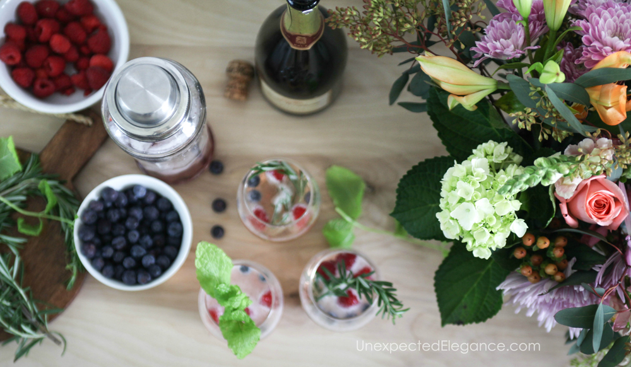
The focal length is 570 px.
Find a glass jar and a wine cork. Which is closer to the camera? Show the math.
Glass jar: at (158, 118), depth ≈ 51.1 cm
Wine cork: at (238, 79), depth ≈ 64.4 cm
Compare the depths: 51.1 < 64.4
Closer: glass jar
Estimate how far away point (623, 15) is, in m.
0.41
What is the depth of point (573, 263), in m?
0.50
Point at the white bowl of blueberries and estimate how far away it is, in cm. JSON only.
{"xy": [132, 233], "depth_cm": 59.3}
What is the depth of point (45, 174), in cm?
61.6
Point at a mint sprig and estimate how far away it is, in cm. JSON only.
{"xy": [226, 298], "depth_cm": 52.6}
